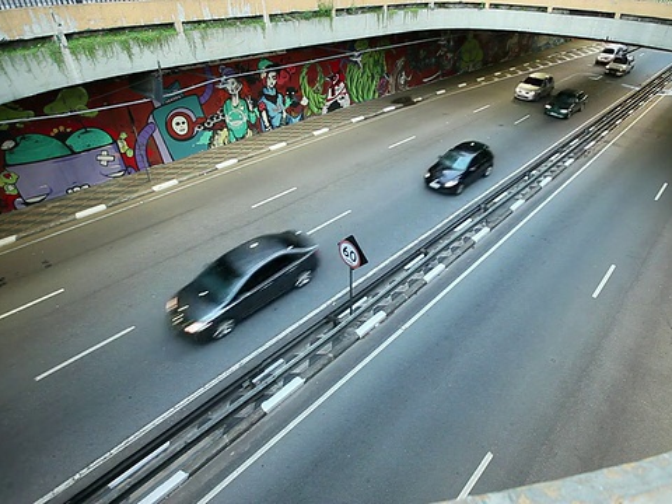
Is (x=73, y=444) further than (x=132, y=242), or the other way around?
(x=132, y=242)

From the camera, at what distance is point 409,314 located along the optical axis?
35.1ft

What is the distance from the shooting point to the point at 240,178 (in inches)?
689

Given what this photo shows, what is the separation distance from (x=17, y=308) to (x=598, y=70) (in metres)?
40.6

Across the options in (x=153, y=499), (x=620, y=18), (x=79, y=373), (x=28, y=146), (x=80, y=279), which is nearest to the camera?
(x=153, y=499)

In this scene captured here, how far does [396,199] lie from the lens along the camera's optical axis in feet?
51.2

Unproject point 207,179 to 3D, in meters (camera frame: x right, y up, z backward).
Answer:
(-5.09, 2.91, -17.53)

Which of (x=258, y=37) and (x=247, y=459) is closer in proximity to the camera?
(x=247, y=459)

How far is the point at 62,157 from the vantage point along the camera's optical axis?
16.1m

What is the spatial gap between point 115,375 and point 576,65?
41.1 m

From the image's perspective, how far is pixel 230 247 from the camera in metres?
13.4

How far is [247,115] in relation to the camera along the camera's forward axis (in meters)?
20.8

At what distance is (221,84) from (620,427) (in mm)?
19032

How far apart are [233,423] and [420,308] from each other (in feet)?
17.0

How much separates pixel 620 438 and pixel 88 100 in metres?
18.8

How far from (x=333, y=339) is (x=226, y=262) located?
11.1 ft

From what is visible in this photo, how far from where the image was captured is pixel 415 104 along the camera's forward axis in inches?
1002

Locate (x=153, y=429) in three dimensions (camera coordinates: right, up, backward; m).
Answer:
(-3.50, -3.43, -8.53)

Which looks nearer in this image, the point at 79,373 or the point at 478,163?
the point at 79,373

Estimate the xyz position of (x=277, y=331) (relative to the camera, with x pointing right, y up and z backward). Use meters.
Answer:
(-1.39, -1.94, -10.52)

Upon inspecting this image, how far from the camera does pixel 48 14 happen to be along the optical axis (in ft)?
41.6

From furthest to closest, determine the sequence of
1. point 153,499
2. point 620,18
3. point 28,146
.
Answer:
point 620,18, point 28,146, point 153,499

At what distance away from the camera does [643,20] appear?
1846 centimetres
